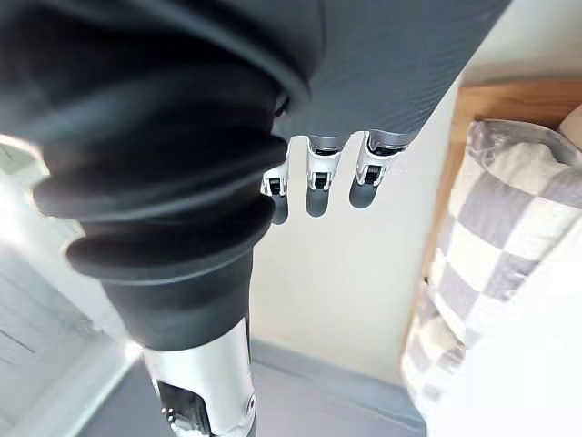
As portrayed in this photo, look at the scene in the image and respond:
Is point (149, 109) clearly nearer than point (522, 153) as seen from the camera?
Yes

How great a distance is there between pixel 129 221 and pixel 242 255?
2.3 centimetres

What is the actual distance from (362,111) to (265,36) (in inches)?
1.68

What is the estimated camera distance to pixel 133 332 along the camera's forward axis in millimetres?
67

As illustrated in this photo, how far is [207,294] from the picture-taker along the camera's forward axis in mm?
63

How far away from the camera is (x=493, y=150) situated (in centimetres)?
52.9

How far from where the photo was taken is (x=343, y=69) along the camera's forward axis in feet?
0.199

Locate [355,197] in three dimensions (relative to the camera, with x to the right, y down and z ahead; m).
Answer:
(0.047, -0.021, 0.181)

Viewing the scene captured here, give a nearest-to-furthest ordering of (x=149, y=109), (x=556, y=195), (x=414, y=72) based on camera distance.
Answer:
1. (x=149, y=109)
2. (x=414, y=72)
3. (x=556, y=195)

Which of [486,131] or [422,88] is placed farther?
[486,131]

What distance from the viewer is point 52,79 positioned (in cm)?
3.7

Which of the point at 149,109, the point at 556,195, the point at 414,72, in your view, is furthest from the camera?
the point at 556,195

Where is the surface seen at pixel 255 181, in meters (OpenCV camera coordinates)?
(-0.006, -0.011, 0.061)

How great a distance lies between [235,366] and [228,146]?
59 millimetres

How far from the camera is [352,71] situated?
0.203 feet

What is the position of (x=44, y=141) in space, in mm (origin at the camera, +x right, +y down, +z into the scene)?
(-38, -14, 43)

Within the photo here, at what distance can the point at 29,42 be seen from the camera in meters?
0.035

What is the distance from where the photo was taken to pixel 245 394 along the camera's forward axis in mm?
83

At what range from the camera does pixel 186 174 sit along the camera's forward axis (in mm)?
47

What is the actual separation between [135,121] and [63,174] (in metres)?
0.018

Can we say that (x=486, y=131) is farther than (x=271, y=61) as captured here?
Yes

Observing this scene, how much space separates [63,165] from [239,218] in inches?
1.28
